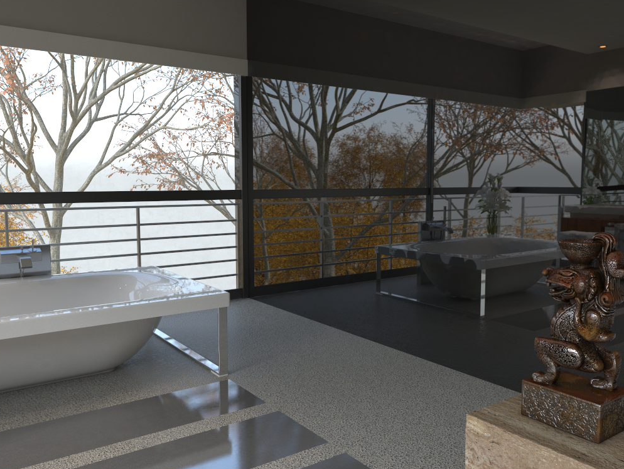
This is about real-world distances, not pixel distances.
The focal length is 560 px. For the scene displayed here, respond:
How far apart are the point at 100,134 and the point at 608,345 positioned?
5.57m

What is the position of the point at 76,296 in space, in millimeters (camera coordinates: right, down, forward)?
(-1643, 431, 3887)

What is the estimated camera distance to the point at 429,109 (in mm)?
3508

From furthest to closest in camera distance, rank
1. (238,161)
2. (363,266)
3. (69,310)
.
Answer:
(238,161)
(363,266)
(69,310)

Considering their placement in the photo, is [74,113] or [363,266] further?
[74,113]

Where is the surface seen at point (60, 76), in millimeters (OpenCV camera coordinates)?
(-2794, -1755, 6169)

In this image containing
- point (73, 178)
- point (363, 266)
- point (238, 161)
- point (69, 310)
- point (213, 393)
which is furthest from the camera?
point (238, 161)

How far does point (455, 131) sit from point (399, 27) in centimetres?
87

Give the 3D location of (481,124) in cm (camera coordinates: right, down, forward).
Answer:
(98, -63, 319)

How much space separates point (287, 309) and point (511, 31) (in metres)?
2.98

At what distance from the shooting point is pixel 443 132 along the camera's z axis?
11.2ft

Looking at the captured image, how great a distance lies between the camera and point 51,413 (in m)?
2.82

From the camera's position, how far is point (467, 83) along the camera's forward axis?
3259 millimetres

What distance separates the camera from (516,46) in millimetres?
2979

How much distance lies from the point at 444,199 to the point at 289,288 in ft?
6.45

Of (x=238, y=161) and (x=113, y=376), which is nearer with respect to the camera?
(x=113, y=376)

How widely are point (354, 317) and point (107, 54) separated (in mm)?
2956

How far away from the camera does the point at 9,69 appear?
41.2 ft

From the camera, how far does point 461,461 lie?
2339mm

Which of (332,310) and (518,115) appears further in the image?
(332,310)

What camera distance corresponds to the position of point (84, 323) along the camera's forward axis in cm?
287

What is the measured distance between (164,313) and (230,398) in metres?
0.60

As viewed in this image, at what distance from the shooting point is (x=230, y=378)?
3319 mm
